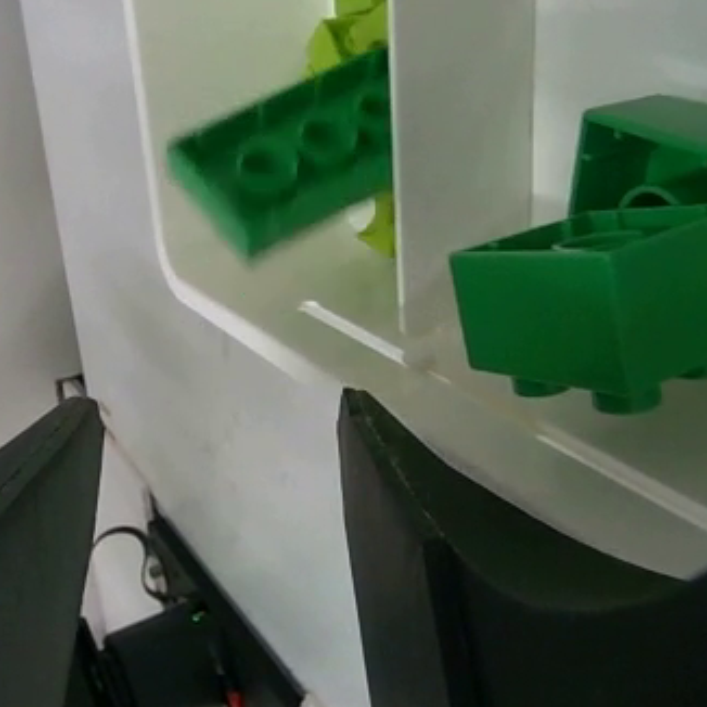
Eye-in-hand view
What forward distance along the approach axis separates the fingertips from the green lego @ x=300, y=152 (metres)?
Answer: 0.056 m.
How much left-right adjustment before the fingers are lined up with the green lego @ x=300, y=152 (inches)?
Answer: Roughly 0.6 in to the right for the green lego @ x=300, y=152.
